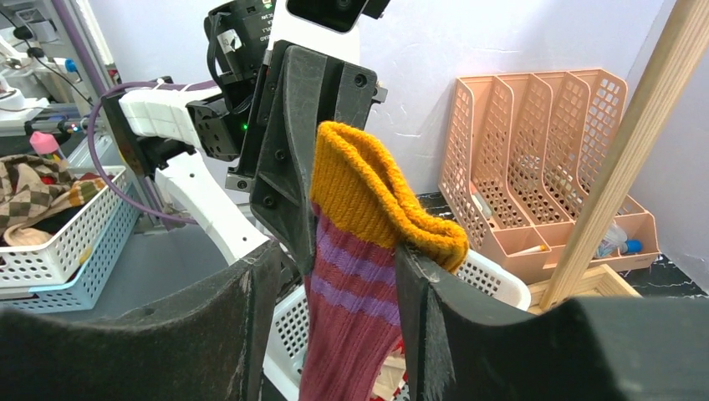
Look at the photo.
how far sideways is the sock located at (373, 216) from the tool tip 1.5 centimeters to the right
